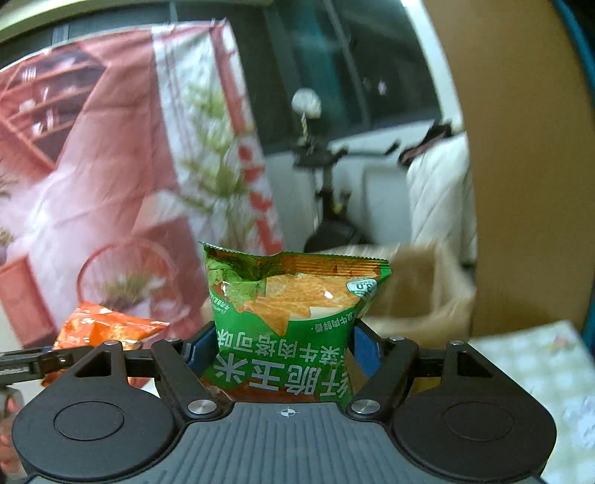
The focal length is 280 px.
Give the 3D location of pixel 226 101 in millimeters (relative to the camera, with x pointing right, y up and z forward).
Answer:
(-266, 679, 1032)

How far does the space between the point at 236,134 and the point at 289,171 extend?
0.607 meters

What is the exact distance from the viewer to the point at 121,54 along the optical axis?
72.0 cm

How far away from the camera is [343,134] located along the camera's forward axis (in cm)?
159.0

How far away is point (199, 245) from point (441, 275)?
3.071ft

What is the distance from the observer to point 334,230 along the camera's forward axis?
1.341 m

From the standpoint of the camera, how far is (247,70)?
4.956 feet

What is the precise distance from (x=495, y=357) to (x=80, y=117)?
4.530 ft

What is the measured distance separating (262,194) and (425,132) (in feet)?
2.632

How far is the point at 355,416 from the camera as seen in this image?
0.054 metres

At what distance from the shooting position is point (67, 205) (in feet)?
2.420

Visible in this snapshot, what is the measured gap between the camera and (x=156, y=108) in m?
0.872

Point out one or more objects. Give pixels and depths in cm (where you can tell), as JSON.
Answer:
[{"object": "checked tablecloth", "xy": [539, 376]}, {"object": "red printed backdrop", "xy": [93, 168], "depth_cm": 77.5}, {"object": "green chip bag", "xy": [293, 316]}]

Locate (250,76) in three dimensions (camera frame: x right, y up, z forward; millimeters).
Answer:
(-250, 1211, 1530)

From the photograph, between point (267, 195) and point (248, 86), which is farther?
point (248, 86)

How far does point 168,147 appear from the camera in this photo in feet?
3.065

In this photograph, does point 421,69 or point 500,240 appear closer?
point 500,240

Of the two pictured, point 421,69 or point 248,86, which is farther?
point 248,86
